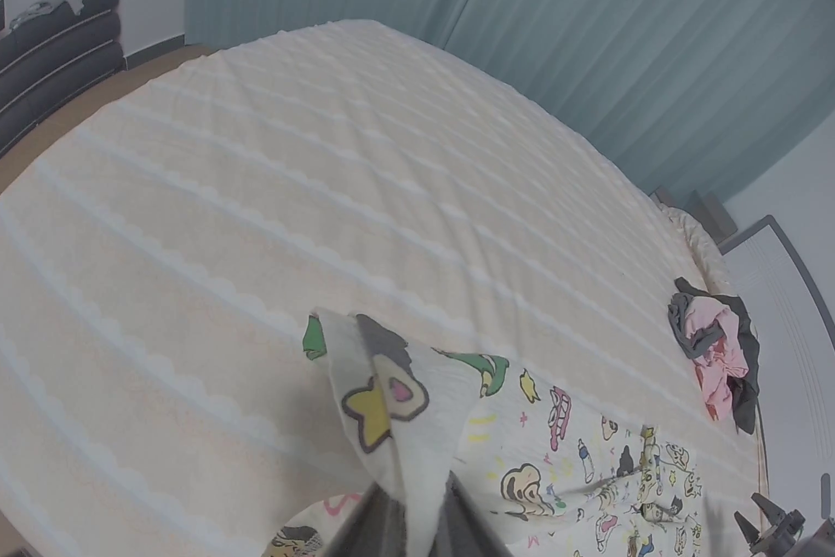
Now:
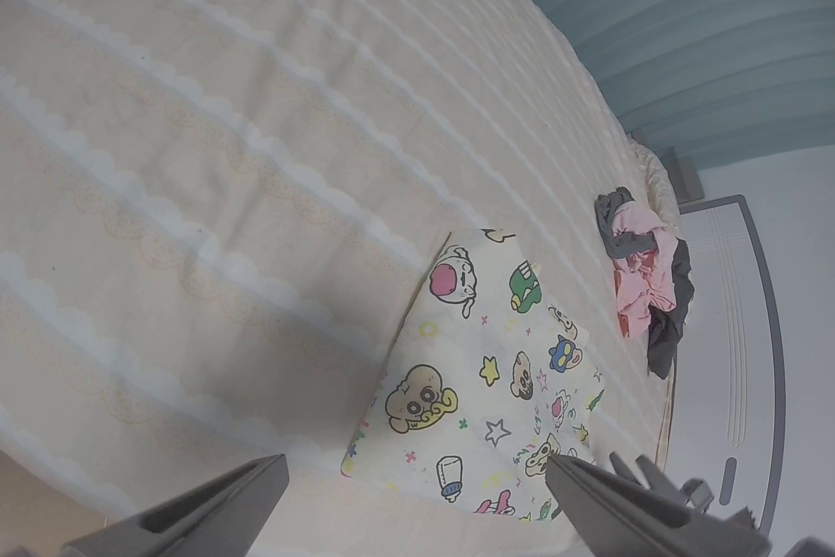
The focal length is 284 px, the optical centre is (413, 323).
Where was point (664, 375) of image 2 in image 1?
[751, 429]
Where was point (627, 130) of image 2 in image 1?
[651, 191]
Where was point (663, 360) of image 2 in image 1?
[747, 417]
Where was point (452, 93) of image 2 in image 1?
[574, 303]
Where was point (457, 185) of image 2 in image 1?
[602, 392]
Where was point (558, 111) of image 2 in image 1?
[621, 244]
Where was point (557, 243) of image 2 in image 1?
[659, 385]
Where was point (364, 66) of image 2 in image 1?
[527, 319]
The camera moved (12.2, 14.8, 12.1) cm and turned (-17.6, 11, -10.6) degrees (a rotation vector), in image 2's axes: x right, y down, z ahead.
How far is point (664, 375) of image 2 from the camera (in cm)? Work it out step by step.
Match in image 1: (751, 429)
Lens distortion: too large to triangulate
Depth by eye ≈ 61.5 cm
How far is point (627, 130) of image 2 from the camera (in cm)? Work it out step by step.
Match in image 1: (651, 191)
Lens distortion: too large to triangulate
Depth by eye ≈ 111.7 cm
